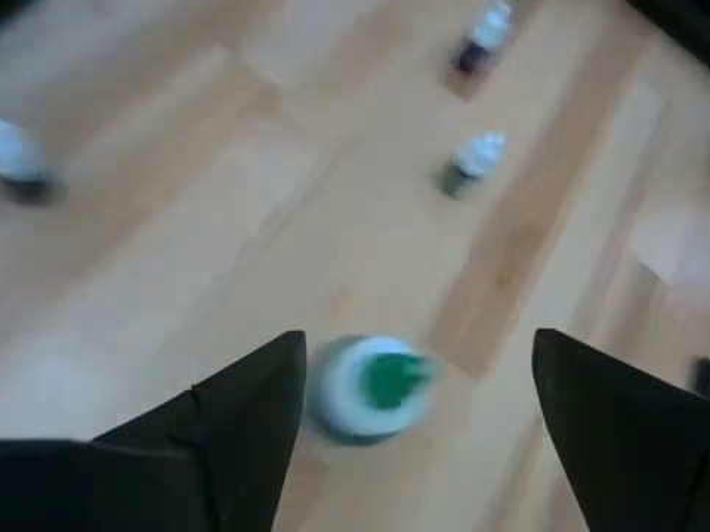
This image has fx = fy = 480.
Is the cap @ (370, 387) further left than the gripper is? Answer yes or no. yes
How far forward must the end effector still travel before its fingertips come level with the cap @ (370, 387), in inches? 0.7
